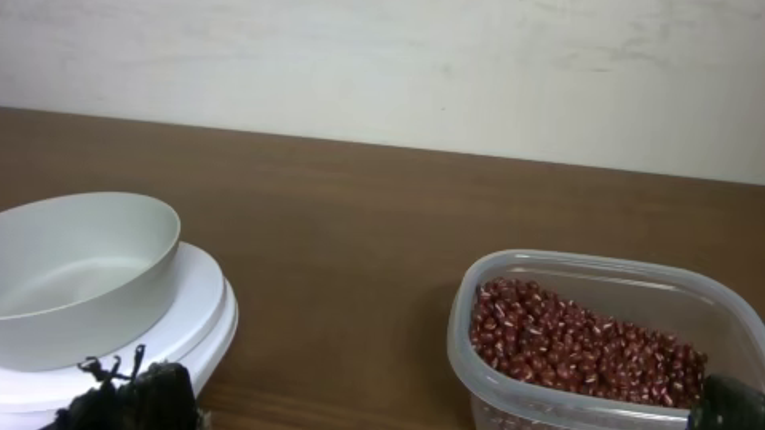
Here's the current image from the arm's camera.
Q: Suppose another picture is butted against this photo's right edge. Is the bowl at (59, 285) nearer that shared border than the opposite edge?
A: no
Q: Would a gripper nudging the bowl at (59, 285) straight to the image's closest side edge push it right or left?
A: left
